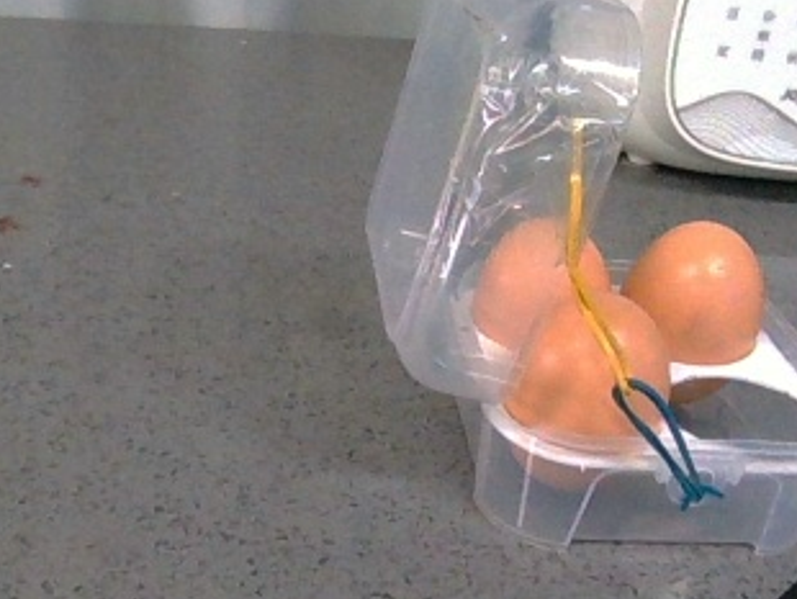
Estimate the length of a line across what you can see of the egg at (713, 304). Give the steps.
Real span ≈ 4.3 cm
Edge pixels: (661, 235), (750, 352)
Span in pixels = √((750 - 661)² + (352 - 235)²) = 147 px
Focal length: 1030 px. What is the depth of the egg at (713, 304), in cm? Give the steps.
Depth = focal length × real span / span in pixels = 1030 × 4.3 / 147 = 30.1 cm
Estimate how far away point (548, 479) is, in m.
0.26
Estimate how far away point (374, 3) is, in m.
0.72
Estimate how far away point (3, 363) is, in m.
0.34
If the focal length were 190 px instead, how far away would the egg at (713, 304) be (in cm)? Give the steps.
Depth = focal length × real span / span in pixels = 190 × 4.3 / 147 = 5.6 cm
